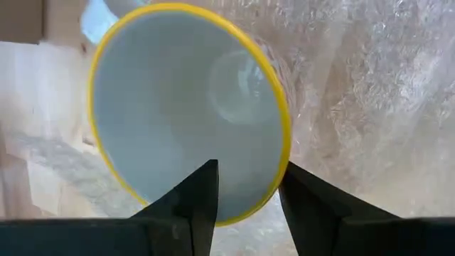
How far laterally do the gripper fingers have to travel to be aligned with the bubble wrap at (365, 50)? I need it in centimetres. Answer: Right by 8.2 centimetres
Tool tip moves 10 centimetres along its heading. Still short of the bubble wrap at (365, 50) afterwards? Answer: No
Should the arm shift up or down, in the image from its camera, to be aimed at the bubble wrap at (365, 50)? Answer: Up
